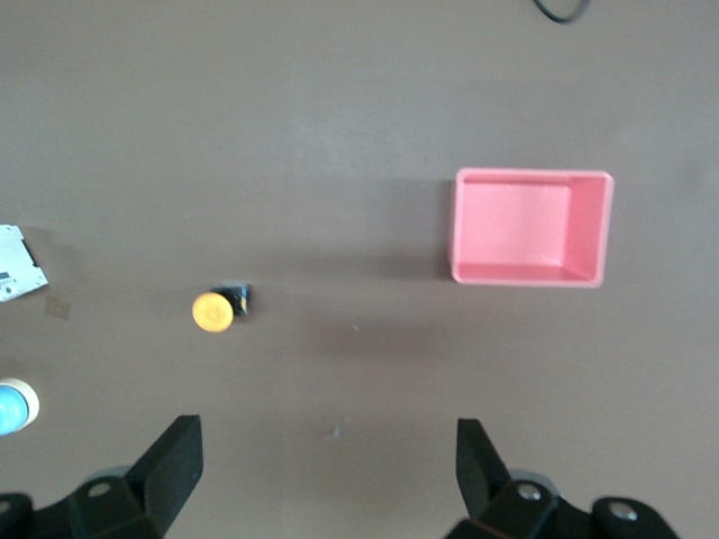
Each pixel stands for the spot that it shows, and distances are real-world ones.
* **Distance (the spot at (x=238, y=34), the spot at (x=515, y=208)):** 0.350 m
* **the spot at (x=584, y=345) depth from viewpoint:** 0.505 m
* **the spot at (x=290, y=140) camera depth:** 0.473 m
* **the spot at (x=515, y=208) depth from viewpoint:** 0.479 m
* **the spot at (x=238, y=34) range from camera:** 0.456 m
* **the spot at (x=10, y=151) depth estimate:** 0.480 m
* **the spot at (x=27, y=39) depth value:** 0.461 m
